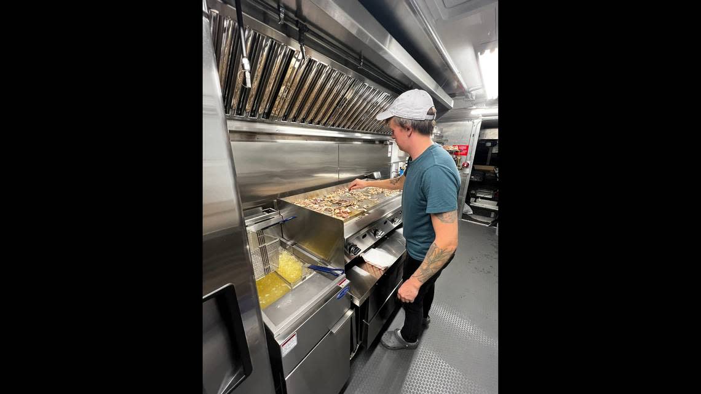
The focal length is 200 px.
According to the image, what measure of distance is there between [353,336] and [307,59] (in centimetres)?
210

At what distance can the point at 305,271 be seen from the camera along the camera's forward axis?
4.51 feet

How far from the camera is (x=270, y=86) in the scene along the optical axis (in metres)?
1.48

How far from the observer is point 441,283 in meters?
2.55

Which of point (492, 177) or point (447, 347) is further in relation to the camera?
point (492, 177)

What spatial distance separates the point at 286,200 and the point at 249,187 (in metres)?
0.33

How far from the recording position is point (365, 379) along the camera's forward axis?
1.54m

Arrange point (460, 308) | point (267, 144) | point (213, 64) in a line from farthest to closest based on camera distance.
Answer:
point (460, 308) > point (267, 144) > point (213, 64)

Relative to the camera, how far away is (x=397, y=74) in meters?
1.96

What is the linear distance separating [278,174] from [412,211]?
126cm

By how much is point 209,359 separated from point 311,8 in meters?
1.66

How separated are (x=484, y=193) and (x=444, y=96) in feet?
9.76

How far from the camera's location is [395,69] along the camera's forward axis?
183cm

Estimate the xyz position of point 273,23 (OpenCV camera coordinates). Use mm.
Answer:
(-465, -1045, 1212)

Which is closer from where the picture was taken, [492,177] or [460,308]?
[460,308]

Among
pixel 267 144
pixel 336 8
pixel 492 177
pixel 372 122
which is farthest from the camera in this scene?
pixel 492 177

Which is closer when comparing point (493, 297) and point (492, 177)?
point (493, 297)

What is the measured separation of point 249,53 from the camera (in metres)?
1.28

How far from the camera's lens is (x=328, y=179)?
2.44 meters

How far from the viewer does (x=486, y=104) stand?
12.8 feet

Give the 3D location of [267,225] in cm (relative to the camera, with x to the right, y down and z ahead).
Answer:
(-53, 18, 128)

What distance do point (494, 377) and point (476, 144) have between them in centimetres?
385

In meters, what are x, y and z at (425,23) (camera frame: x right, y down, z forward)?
(0.60, -1.38, 1.60)
